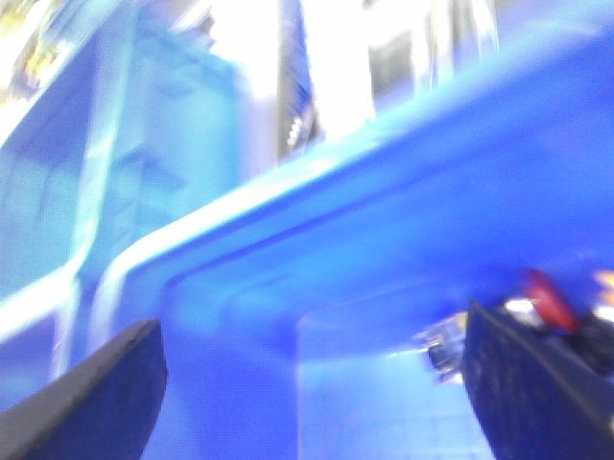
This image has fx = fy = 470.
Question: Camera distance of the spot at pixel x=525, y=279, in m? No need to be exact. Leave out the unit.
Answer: 0.28

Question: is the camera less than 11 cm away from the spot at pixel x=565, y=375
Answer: Yep.

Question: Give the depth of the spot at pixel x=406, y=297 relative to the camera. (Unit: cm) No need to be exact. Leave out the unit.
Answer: 35

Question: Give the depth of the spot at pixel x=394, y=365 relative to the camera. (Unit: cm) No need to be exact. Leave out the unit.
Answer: 34

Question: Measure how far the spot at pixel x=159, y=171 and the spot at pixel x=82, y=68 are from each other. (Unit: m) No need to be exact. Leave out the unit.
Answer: 0.29

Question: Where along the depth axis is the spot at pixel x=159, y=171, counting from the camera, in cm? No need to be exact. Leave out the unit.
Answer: 41

